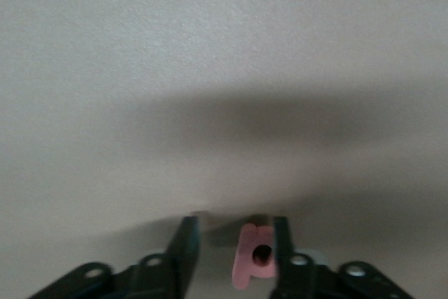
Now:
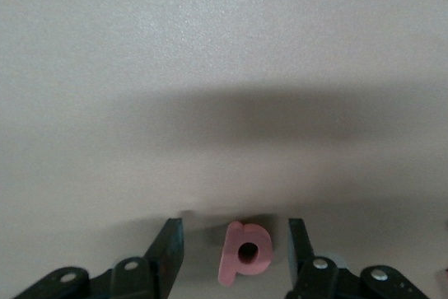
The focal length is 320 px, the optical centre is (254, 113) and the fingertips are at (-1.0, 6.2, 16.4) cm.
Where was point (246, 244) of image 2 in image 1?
[260, 246]
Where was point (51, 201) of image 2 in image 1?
[63, 207]
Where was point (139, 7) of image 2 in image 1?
[143, 27]
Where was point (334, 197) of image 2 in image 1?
[340, 197]
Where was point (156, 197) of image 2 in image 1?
[169, 199]
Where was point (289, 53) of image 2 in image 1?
[293, 65]
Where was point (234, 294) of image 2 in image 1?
[249, 297]
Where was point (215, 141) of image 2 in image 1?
[221, 141]
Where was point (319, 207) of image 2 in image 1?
[325, 207]
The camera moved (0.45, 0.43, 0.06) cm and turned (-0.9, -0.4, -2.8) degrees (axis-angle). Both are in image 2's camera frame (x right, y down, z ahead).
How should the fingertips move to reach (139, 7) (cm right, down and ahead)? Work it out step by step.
Match in image 1: (143, 27)
Lens distortion: small
Without the rotation = (143, 27) rotated by (0.9, 0.4, 2.8) degrees = (149, 17)
Parallax in x = 149 − 139 = 10 px
Pixels from centre = 149 − 254 = -105 px
Depth = (focal length × move right − pixels from centre × move ahead) / parallax = (320 × 0.45 − (-105) × 0.06) / 10 = (144 − (-6.3)) / 10 = 150.3 / 10 = 15.0 cm
Right of the camera = (x − centre x) × depth / focal length = (139 − 254) × 15.0 / 320 = -5.4 cm
Down from the camera = (y − centre y) × depth / focal length = (7 − 113) × 15.0 / 320 = -5.0 cm
From the fingertips = (right, down, depth) − fingertips = (-5.4, -5.0, 15.0) − (-1.0, 6.2, 16.4) = (-4.4, -11.2, -1.4) cm
If I closed now, would that point be between the fingertips? no
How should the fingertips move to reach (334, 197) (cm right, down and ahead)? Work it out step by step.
Match in image 1: (340, 197)
Lens distortion: small
Without the rotation = (340, 197) rotated by (0.9, 0.4, 2.8) degrees = (338, 196)
Parallax in x = 338 − 334 = 4 px, too small to triangulate
Depth by eye ≈ 16.4 cm
Right of the camera = (x − centre x) × depth / focal length = (334 − 254) × 16.4 / 320 = 4.1 cm
Down from the camera = (y − centre y) × depth / focal length = (197 − 113) × 16.4 / 320 = 4.3 cm
From the fingertips = (right, down, depth) − fingertips = (4.1, 4.3, 16.4) − (-1.0, 6.2, 16.4) = (5.1, -1.9, 0.0) cm
If I closed now, would that point be between the fingertips? no
